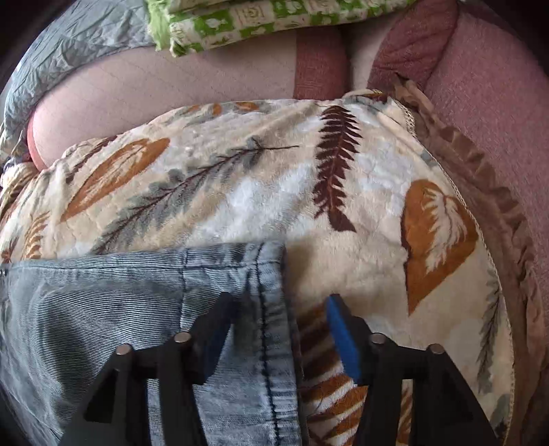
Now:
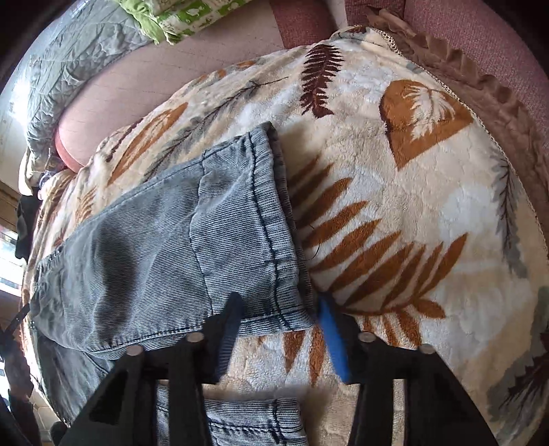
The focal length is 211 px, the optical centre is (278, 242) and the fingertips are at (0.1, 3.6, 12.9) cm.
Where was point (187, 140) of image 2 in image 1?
[161, 205]
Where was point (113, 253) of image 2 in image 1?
[64, 346]
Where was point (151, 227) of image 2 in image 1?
[112, 334]
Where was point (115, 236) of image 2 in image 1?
[67, 323]
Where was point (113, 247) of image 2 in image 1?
[66, 337]
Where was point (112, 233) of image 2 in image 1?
[60, 319]
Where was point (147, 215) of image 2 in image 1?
[105, 320]
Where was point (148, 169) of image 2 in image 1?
[108, 228]
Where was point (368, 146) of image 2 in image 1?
[387, 285]
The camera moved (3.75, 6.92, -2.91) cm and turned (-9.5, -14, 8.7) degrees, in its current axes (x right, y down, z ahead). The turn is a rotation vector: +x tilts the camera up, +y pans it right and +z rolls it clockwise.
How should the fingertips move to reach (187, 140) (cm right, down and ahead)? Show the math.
In image 1: (161, 205)
Lens distortion: too large to triangulate
Depth by eye: about 20.2 cm
Right of the camera: about -10.2 cm
Down from the camera: about -11.5 cm
From the fingertips = (right, down, depth) - fingertips = (-10.2, -11.5, 20.2) - (0.1, 3.6, 12.9) = (-10.3, -15.1, 7.3) cm
Between the fingers? no
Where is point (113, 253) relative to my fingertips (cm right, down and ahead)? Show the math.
In image 1: (64, 346)
Lens distortion: too large to triangulate
Depth by eye: about 15.2 cm
Right of the camera: about -15.3 cm
Down from the camera: about 1.1 cm
From the fingertips = (right, down, depth) - fingertips = (-15.3, 1.1, 15.2) - (0.1, 3.6, 12.9) = (-15.4, -2.5, 2.3) cm
Between the fingers? no
